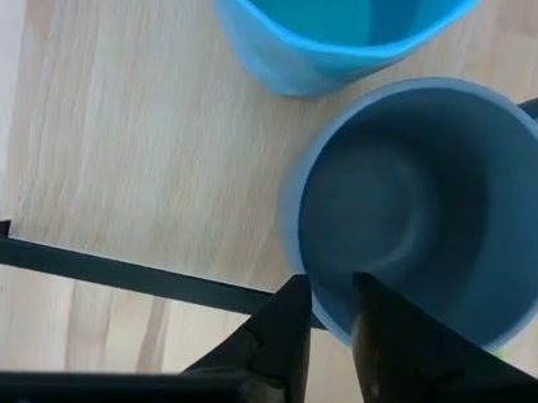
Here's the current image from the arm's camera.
the grey-blue mug at pixel (x=432, y=214) sideways correction: right 5.3 cm
forward gap from the gripper tips along the tool axis to the grey-blue mug at pixel (x=432, y=214): 8.4 cm
